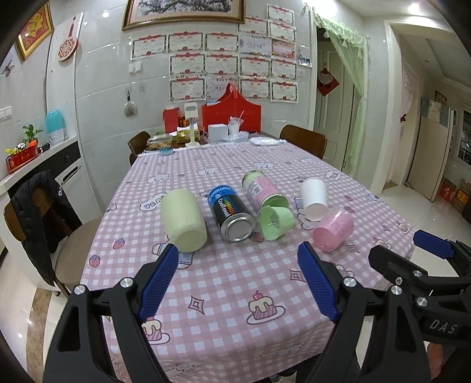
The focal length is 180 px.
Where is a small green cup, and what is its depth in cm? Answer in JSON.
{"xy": [275, 222], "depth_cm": 31.7}
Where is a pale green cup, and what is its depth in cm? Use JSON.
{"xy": [184, 224], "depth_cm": 27.4}
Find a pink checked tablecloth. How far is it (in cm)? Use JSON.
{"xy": [230, 283], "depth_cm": 25.1}
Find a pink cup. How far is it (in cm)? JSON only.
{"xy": [333, 228], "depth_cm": 27.7}
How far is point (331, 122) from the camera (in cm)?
210.2
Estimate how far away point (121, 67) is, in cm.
87.6
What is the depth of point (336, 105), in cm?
193.3
